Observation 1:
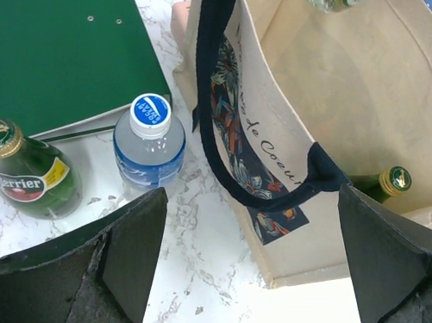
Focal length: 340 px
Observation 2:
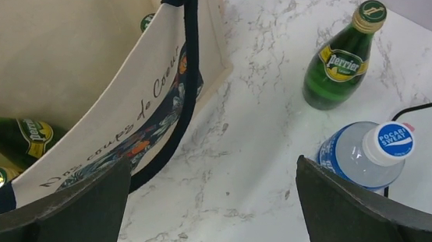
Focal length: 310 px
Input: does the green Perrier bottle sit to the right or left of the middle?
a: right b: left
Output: b
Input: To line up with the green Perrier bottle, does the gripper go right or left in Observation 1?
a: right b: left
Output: a
